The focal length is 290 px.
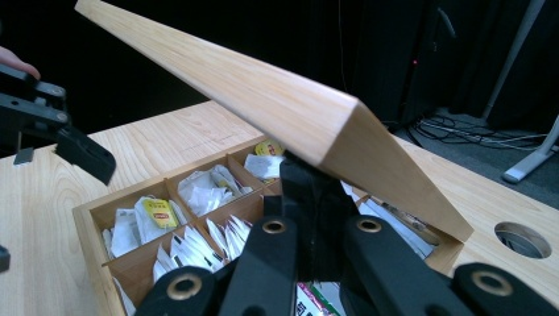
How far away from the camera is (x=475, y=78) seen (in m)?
2.03

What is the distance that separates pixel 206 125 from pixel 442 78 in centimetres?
193.5

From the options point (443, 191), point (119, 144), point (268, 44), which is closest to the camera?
point (443, 191)

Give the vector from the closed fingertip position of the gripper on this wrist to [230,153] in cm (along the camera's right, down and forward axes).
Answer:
(-6.3, -1.1, 20.5)

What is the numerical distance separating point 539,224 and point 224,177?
14.19 inches

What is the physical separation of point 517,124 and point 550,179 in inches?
25.67

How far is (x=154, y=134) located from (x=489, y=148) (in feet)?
6.44

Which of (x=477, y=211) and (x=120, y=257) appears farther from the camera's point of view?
(x=477, y=211)

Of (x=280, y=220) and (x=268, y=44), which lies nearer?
(x=280, y=220)

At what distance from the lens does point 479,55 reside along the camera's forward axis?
1.94 m

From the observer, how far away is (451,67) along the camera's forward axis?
6.388 feet

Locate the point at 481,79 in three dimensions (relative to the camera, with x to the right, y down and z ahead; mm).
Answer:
(1429, -552, 2003)

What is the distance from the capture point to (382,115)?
6.139 feet

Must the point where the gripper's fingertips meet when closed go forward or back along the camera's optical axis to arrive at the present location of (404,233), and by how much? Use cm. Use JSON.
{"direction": "forward", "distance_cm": 11.0}

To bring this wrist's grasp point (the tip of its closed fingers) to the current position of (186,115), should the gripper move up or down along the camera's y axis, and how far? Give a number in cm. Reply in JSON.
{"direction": "up", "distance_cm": 9.0}

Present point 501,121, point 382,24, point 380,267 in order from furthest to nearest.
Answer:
point 501,121 > point 382,24 > point 380,267

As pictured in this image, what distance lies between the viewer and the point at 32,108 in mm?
171

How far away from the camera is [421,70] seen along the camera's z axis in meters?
1.70

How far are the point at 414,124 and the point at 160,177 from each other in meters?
2.04

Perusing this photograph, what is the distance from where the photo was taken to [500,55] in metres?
1.88

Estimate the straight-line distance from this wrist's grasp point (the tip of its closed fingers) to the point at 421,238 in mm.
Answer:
153

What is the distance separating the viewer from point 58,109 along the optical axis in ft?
0.61

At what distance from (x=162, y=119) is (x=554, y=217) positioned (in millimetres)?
602

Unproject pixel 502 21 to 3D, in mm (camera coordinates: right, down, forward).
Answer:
(1409, -858, 1790)

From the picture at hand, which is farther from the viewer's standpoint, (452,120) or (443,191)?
(452,120)

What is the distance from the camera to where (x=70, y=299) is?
25.5 centimetres

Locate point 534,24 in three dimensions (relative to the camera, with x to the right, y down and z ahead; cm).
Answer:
(149.9, -78.4, 167.5)
